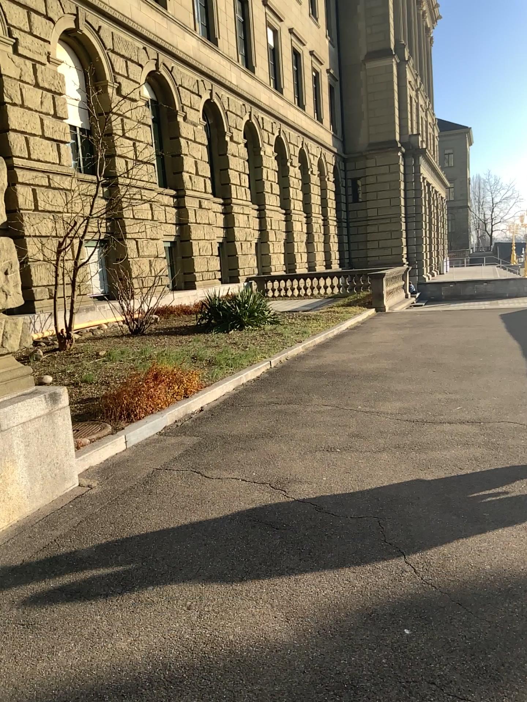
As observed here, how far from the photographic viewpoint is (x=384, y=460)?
4.17 m

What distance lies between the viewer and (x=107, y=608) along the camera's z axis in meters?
2.55

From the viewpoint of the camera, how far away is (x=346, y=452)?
14.4 ft

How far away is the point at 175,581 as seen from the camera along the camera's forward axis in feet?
8.97

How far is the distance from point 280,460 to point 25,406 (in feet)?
5.90

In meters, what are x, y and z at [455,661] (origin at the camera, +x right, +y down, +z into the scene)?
(0.72, 1.18, 2.16)

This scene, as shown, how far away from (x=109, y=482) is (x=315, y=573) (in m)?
1.78

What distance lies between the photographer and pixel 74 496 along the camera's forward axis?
3.77 meters

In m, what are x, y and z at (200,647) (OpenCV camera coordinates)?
(-0.24, 1.18, 2.27)

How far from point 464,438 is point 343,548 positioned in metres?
1.93

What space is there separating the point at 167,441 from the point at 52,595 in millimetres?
2210

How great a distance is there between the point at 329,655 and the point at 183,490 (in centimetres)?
177

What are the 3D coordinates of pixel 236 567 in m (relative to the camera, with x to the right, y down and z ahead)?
(-0.13, 1.09, 2.82)

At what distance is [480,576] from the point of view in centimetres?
269

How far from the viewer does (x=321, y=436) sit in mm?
4785

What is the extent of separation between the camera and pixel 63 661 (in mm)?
2236

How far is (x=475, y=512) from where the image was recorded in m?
3.30
